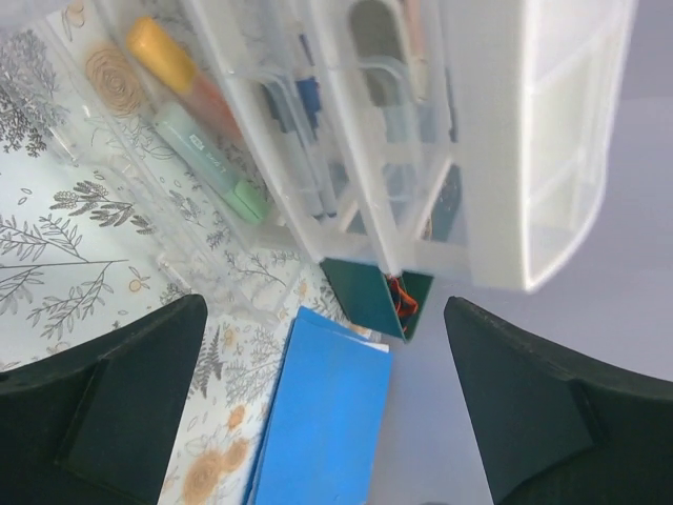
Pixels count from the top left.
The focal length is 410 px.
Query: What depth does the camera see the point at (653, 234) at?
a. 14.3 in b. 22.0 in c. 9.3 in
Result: b
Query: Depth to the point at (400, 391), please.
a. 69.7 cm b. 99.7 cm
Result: a
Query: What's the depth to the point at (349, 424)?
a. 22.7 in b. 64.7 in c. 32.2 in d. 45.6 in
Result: a
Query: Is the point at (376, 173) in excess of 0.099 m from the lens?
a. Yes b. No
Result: a
